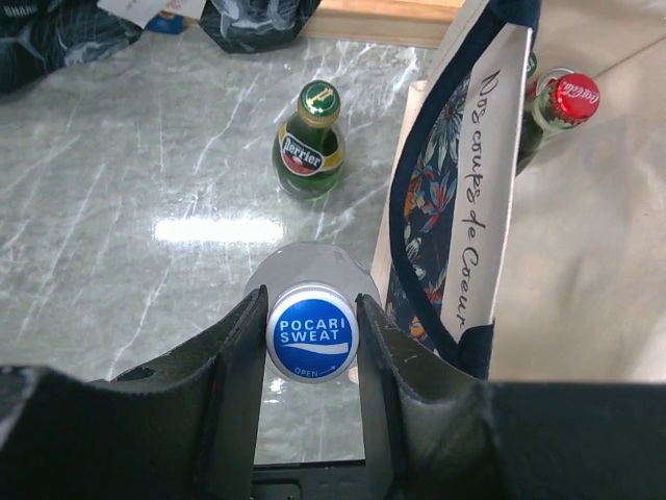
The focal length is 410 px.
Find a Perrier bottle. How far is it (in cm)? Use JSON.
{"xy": [308, 146], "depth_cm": 31.0}
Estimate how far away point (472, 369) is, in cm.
20.2
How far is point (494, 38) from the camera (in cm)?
23.3
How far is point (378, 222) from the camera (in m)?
0.453
